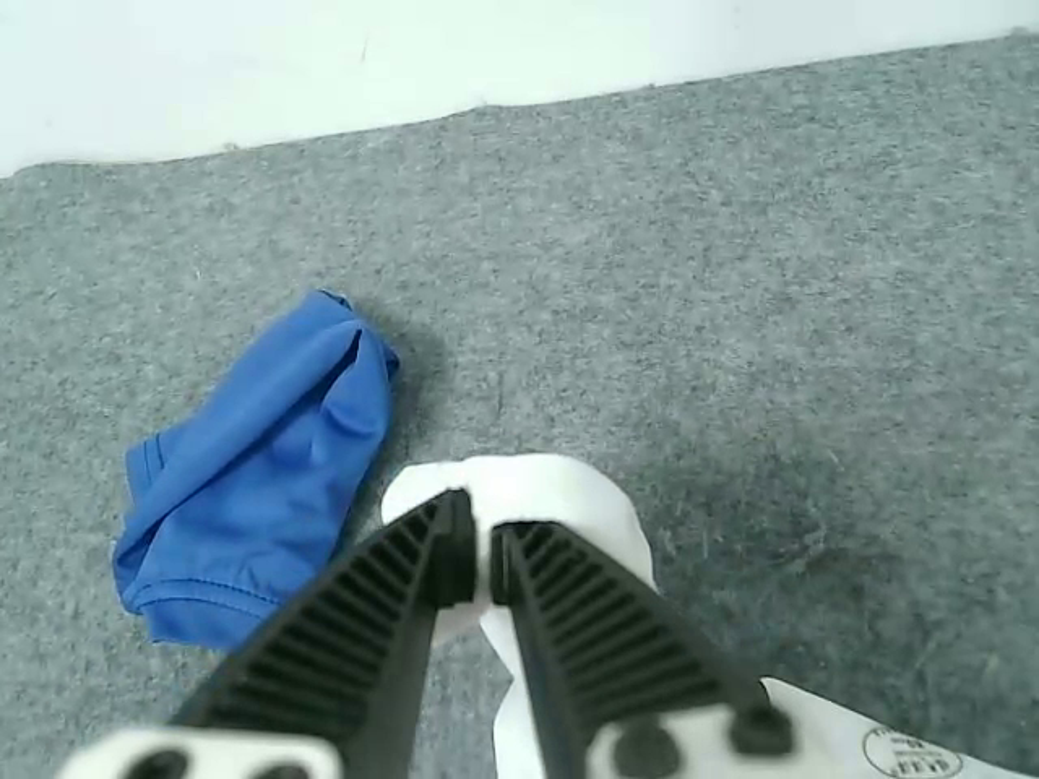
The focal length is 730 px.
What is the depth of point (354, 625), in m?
0.096
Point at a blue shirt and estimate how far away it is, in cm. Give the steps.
Position in the image: (252, 471)
Opposite edges: (122, 604), (395, 352)
Apparent size = √((395 - 122)² + (604 - 352)²) = 372 px
Physical size ≈ 16.5 cm
Depth = focal length × physical size / apparent size = 730 × 16.5 / 372 = 32.4 cm
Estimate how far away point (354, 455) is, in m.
0.323
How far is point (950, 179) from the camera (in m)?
0.389
